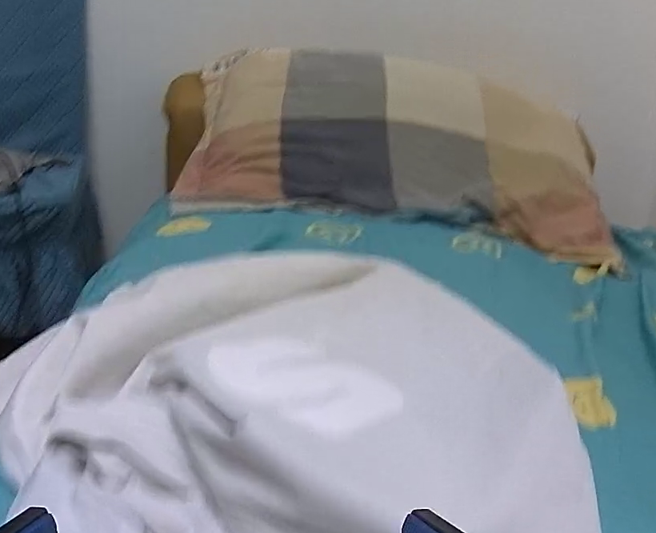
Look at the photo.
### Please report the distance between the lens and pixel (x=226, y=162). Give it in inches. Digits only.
36.2

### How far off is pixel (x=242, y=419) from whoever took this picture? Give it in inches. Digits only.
9.7

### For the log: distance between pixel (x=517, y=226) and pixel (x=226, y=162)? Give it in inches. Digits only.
18.2

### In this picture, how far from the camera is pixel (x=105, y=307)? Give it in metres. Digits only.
0.375

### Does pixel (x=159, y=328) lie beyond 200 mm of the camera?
yes

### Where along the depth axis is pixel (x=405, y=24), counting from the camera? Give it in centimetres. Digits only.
115.9

